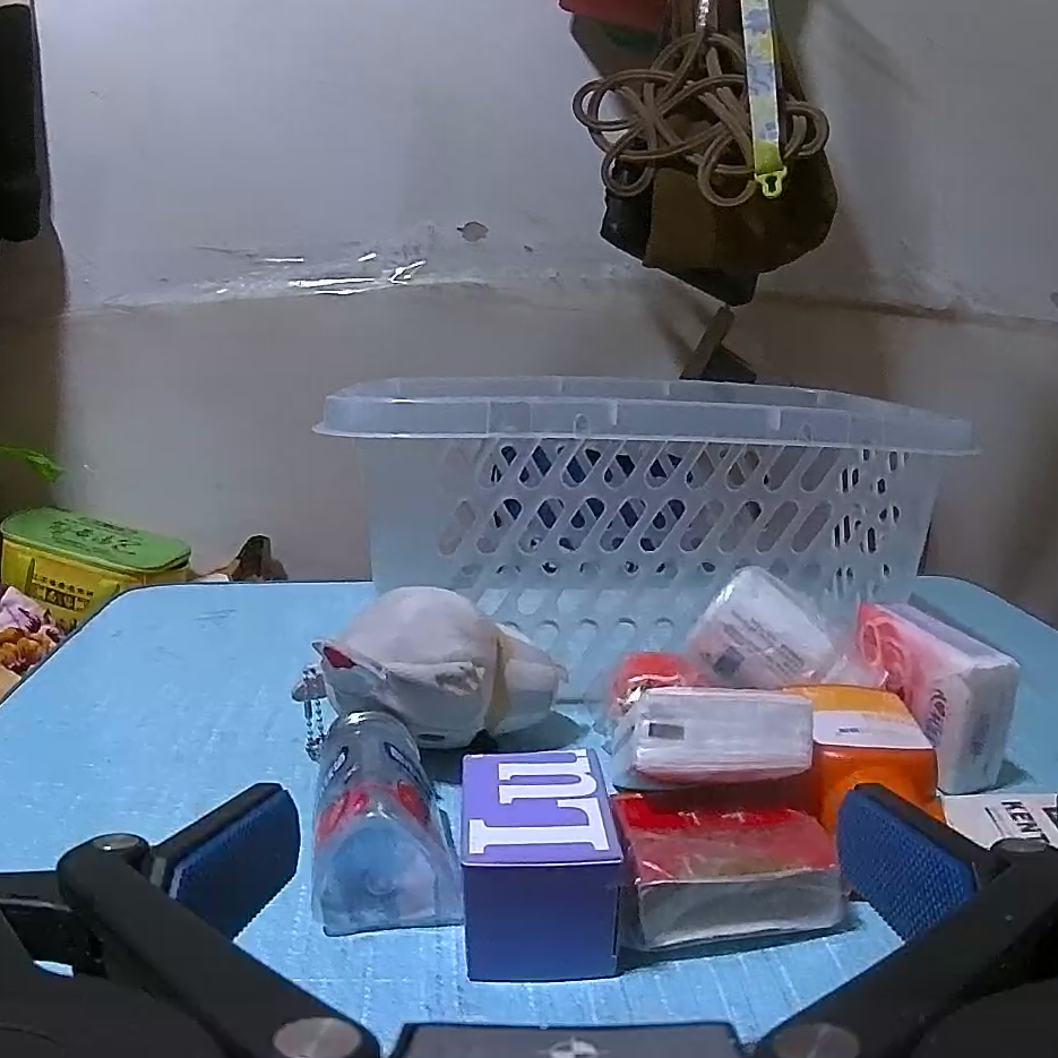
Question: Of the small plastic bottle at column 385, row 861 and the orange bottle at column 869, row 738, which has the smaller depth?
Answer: The small plastic bottle.

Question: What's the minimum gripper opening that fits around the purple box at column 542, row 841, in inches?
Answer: 1.5 inches.

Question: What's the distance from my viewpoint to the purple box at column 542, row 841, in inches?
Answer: 7.6 inches.

